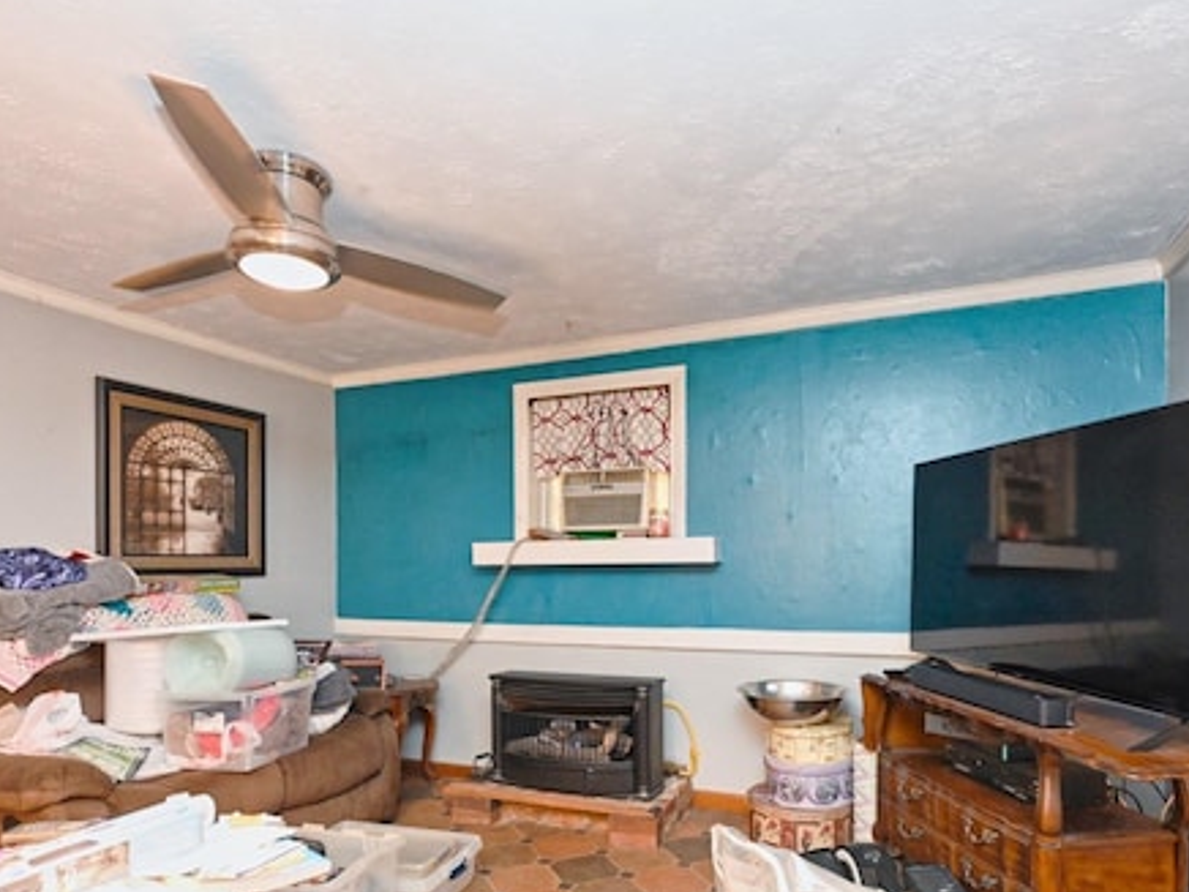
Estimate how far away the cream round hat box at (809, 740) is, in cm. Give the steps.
Endpoints: (766, 748), (853, 737)
Real size ≈ 35.4 cm
Size in the image = √((853 − 766)² + (748 − 737)²) = 88 px
Focal length ≈ 720 px
Depth = focal length × real size / size in the image = 720 × 35.4 / 88 = 289.6 cm
